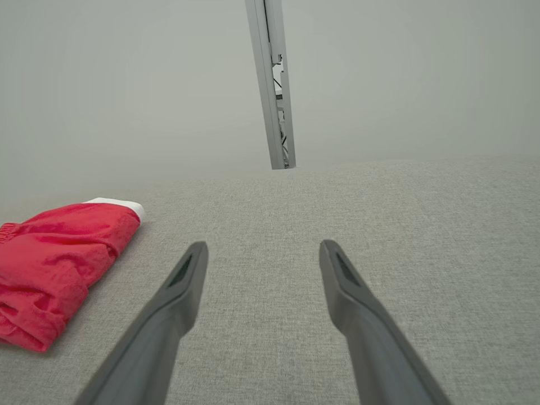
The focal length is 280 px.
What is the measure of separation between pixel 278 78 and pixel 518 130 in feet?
1.799

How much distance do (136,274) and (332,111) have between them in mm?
545

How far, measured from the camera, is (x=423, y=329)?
0.177 meters

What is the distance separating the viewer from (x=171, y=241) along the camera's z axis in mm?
285

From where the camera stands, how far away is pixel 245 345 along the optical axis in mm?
181

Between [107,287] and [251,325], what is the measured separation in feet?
0.455

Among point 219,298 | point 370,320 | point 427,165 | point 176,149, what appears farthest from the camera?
point 176,149

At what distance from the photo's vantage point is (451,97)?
599 mm

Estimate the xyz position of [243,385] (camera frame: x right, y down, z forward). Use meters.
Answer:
(-0.016, 0.107, 0.162)

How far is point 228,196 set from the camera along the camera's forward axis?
0.362 m

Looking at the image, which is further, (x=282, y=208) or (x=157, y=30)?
(x=157, y=30)

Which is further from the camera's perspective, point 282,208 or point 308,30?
point 308,30

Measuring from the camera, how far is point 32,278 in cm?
19.5

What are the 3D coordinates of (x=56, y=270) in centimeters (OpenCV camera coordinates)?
(-16.7, 5.3, 20.9)

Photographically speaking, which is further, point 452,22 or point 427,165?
point 452,22

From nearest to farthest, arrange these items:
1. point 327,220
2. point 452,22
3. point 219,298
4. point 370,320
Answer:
point 370,320 < point 219,298 < point 327,220 < point 452,22

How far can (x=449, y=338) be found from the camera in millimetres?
171

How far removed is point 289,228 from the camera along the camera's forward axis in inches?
11.04

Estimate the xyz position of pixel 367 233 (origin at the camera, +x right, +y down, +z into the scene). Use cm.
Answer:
(9.0, 2.8, 26.2)

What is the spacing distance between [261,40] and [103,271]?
1.713 ft

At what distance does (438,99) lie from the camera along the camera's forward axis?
1.982 feet

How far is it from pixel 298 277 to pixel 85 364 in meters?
0.163

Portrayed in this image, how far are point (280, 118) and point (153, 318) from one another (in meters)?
0.641
